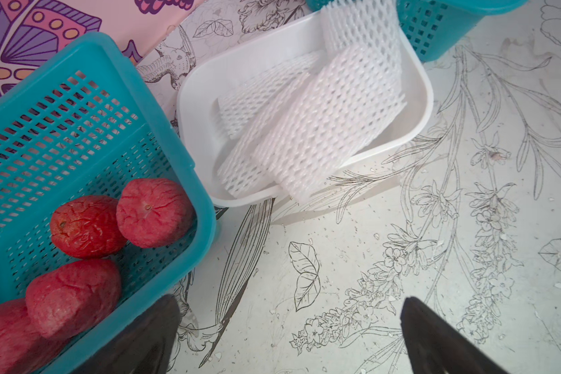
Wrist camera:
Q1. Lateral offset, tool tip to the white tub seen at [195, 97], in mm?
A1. left by 111 mm

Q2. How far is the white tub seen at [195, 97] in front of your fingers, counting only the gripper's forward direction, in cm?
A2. approximately 21.3 cm

